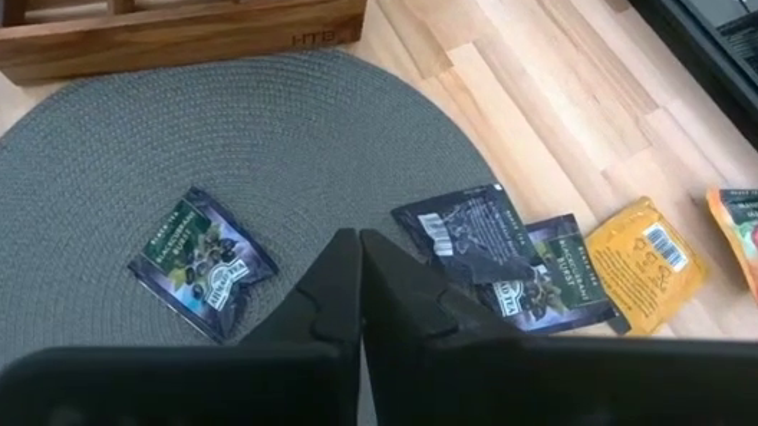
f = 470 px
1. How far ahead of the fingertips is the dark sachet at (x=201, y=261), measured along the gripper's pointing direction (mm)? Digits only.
137
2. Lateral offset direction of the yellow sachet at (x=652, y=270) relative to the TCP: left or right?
right
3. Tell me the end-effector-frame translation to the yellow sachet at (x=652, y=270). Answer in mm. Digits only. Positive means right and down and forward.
196, 101, 148
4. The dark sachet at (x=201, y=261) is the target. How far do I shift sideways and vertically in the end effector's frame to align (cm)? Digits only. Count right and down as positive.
-7.6, 8.8
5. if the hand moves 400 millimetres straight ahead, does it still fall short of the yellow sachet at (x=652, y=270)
no
